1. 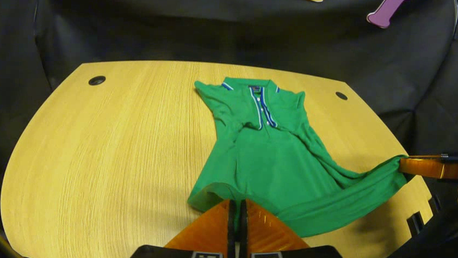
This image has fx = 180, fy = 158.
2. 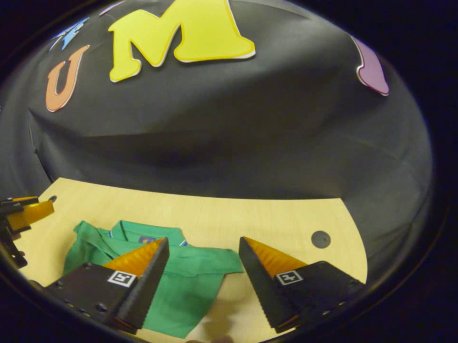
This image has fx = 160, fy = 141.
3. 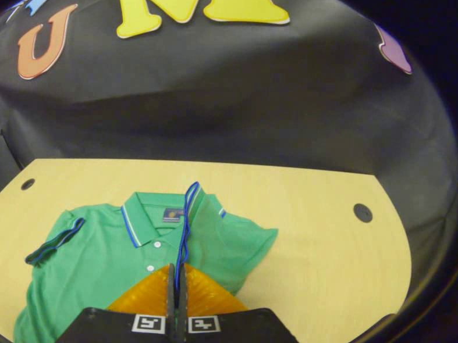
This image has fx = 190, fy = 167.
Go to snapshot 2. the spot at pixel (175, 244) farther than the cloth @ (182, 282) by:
6.5 cm
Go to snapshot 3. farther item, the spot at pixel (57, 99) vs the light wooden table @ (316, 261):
the spot at pixel (57, 99)
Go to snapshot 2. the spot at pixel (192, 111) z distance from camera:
27.1 cm
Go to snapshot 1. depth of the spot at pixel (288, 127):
29.2 cm
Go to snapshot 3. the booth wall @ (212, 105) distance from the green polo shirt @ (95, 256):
36.9 cm
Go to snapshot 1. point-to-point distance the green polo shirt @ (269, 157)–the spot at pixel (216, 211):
15.4 cm
